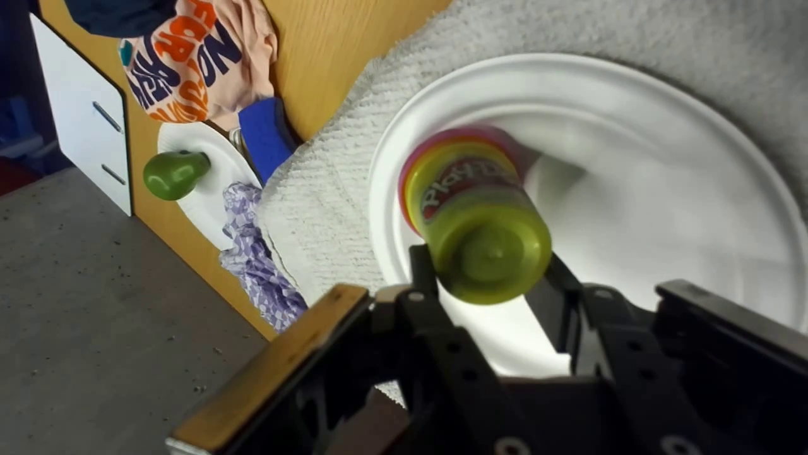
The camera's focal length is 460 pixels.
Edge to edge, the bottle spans three centimetres.
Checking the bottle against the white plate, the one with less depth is the bottle.
